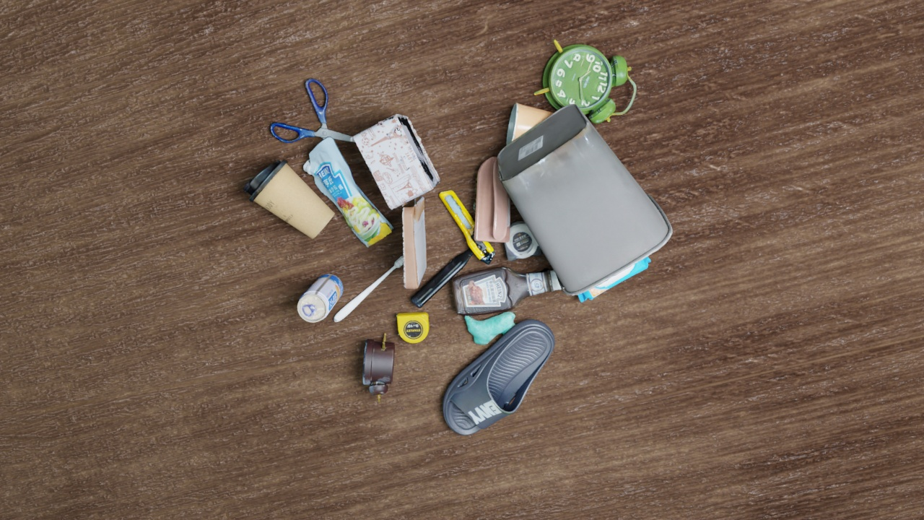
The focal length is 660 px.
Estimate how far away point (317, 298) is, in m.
1.121
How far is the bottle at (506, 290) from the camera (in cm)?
117.2
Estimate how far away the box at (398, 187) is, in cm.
108.8
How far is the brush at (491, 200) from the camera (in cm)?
112.5
